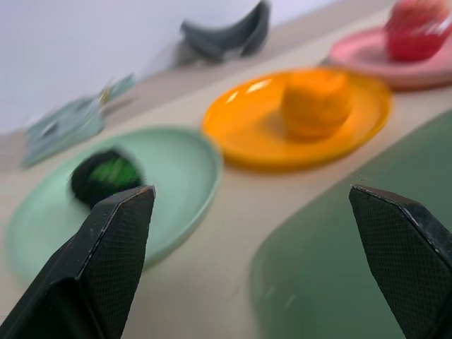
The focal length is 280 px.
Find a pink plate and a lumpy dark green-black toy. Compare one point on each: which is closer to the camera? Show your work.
Pink plate: at (360, 53), depth ≈ 39.3 cm
Lumpy dark green-black toy: at (106, 174), depth ≈ 21.8 cm
Comparison: 21.8 < 39.3
Closer: lumpy dark green-black toy
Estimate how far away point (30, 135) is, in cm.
44.4
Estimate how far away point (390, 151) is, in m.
0.234
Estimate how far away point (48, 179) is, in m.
0.290
